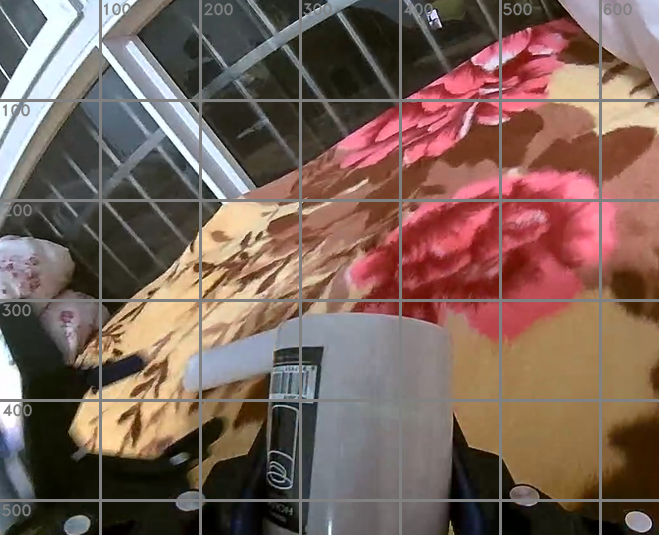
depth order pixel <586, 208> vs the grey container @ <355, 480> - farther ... pixel <586, 208>
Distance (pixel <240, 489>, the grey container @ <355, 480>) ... 28 mm
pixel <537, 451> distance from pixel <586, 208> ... 171 mm
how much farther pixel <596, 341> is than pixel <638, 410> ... 48 mm
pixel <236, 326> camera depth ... 375 mm
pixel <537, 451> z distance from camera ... 129 mm
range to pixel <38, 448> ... 127 mm
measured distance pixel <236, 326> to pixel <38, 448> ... 251 mm
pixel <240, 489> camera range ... 76 mm
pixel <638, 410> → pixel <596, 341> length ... 52 mm
